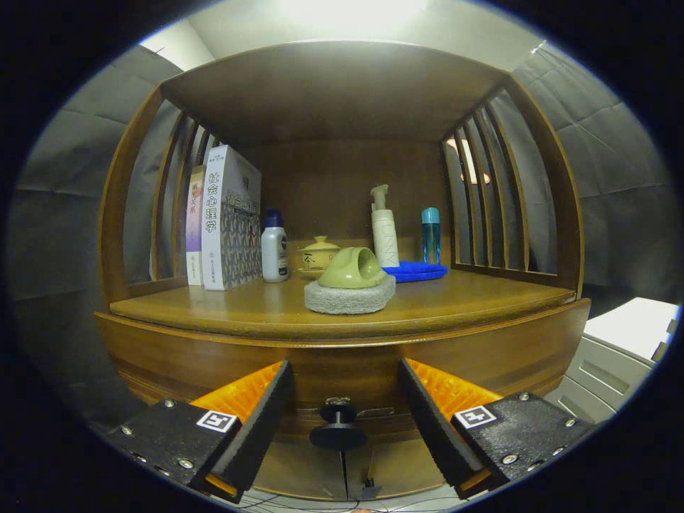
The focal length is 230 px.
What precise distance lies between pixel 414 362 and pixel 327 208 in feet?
1.415

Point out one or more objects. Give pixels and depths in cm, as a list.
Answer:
- blue cap (273, 219): 37.6 cm
- blue cloth (414, 271): 35.1 cm
- green-handled scrub sponge (351, 284): 19.0 cm
- blue bottle (431, 235): 41.7 cm
- yellow lidded cup (318, 255): 38.1 cm
- white pump bottle (384, 228): 42.6 cm

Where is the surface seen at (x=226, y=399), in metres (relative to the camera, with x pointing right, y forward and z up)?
(-0.059, 0.085, -0.082)

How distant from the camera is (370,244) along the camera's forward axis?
51.0cm

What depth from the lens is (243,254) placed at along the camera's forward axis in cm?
36.7

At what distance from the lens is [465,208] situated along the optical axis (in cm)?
44.5

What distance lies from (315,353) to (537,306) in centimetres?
21.2

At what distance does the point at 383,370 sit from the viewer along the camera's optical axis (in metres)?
0.141

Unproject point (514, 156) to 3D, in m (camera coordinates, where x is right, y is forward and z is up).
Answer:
(0.262, 0.250, 0.179)

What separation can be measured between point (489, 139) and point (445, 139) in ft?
0.599

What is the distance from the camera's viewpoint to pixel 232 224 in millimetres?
329

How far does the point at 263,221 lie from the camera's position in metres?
0.503

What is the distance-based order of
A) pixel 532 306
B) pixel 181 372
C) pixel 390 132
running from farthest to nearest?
pixel 390 132 > pixel 532 306 > pixel 181 372

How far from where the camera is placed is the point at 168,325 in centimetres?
15.5

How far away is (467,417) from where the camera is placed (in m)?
0.058

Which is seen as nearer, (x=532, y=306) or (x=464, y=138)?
(x=532, y=306)

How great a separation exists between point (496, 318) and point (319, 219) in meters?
0.421

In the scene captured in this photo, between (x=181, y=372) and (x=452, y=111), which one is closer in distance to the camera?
(x=181, y=372)
